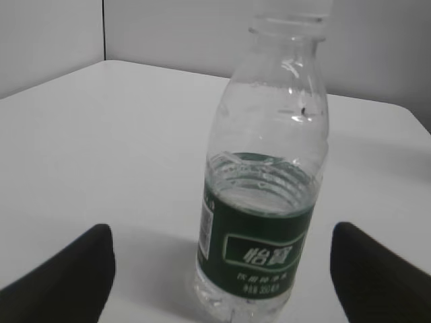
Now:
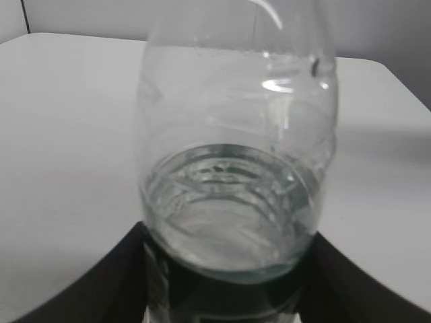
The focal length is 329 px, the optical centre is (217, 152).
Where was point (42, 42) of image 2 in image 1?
[120, 68]
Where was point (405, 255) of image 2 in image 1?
hidden
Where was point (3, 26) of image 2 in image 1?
[86, 52]
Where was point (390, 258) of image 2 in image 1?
hidden
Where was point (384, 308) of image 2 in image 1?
on the gripper
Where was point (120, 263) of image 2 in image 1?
on the gripper
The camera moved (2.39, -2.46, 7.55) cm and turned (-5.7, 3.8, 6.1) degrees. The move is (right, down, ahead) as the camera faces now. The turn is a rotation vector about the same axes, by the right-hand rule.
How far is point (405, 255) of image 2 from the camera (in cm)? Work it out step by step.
In image 1: hidden, so can't triangulate
Estimated depth ≈ 21.0 cm
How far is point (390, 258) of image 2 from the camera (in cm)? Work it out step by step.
In image 1: hidden, so can't triangulate
Estimated depth ≈ 20.6 cm
